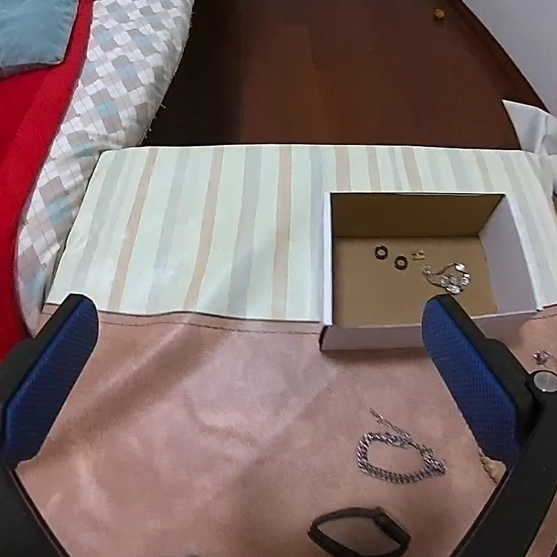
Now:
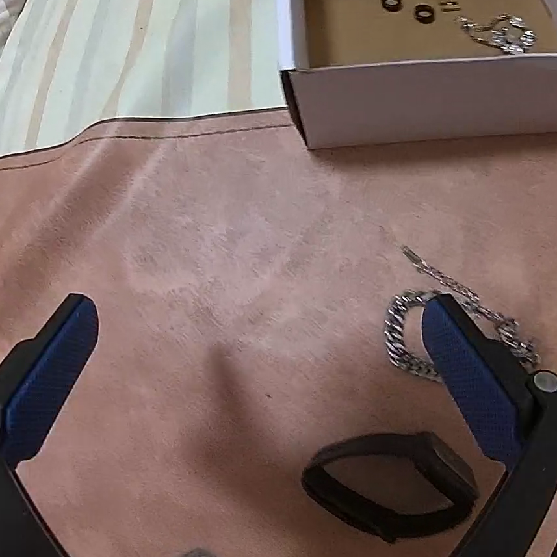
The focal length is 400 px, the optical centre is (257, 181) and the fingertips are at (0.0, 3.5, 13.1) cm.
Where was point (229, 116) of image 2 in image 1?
[271, 321]
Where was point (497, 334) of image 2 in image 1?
[421, 456]
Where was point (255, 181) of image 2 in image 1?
[286, 365]
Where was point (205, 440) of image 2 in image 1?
[245, 512]
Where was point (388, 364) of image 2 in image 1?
[358, 471]
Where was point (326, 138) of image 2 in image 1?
[333, 347]
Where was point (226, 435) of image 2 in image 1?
[258, 509]
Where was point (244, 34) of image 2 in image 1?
[283, 263]
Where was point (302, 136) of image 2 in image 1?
[319, 344]
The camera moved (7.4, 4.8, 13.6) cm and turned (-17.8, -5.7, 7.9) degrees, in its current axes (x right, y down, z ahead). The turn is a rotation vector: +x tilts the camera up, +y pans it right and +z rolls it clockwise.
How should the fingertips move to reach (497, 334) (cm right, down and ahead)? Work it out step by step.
Match in image 1: (421, 456)
Lens distortion: too large to triangulate
Estimated depth ~ 15.2 cm
Right of the camera ~ 11.2 cm
Down from the camera ~ 7.2 cm
From the fingertips = (right, down, depth) - fingertips = (11.2, 7.2, 15.2) - (0.0, 3.5, 13.1) = (11.2, 3.7, 2.1) cm
Would the fingertips close on that exact spot? no
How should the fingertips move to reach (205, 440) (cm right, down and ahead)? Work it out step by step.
Match in image 1: (245, 512)
Lens distortion: too large to triangulate
Estimated depth ~ 16.5 cm
Right of the camera ~ -2.6 cm
Down from the camera ~ 12.7 cm
From the fingertips = (right, down, depth) - fingertips = (-2.6, 12.7, 16.5) - (0.0, 3.5, 13.1) = (-2.6, 9.2, 3.4) cm
Would the fingertips close on that exact spot? no
